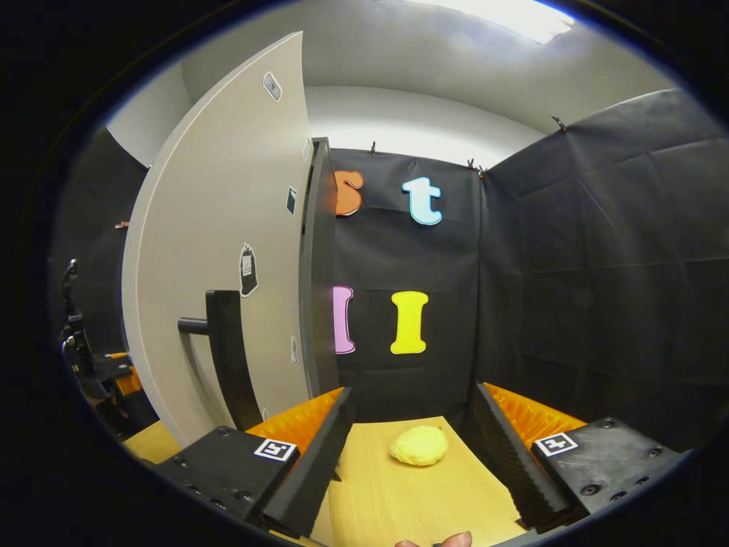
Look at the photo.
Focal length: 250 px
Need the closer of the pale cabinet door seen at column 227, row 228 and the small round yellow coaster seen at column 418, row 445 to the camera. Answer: The pale cabinet door
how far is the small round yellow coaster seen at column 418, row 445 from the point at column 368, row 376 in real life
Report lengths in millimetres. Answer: 412 millimetres
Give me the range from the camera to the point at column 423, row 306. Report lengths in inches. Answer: 35.5 inches
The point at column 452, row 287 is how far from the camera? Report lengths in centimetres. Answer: 91.5 centimetres
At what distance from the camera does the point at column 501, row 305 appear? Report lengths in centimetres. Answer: 78.6 centimetres
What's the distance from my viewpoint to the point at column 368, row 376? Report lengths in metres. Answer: 0.868 metres
